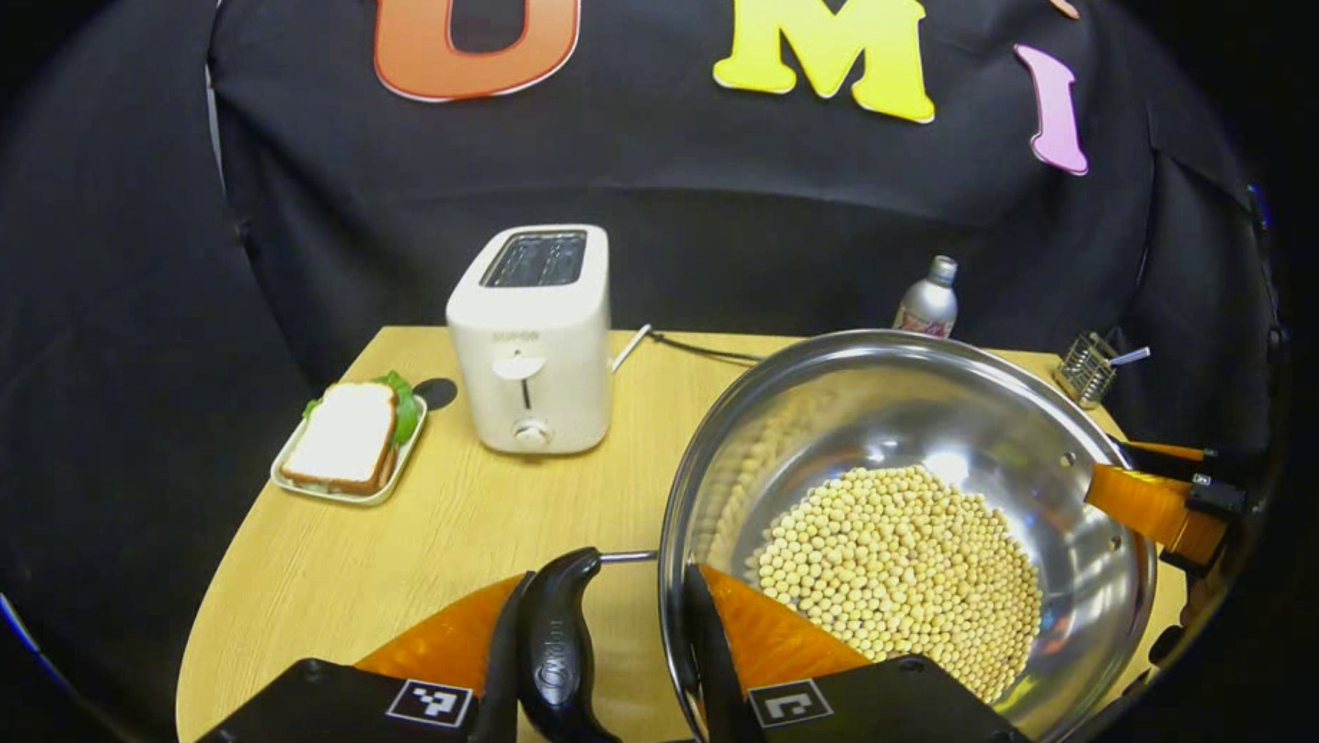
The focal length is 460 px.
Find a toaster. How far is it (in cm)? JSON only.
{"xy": [529, 300], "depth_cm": 31.6}
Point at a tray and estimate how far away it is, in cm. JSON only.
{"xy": [344, 498], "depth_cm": 31.3}
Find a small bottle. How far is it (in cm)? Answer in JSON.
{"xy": [931, 304], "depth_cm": 36.2}
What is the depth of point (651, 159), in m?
0.514
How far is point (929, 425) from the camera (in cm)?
21.9
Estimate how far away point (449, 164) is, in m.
0.489
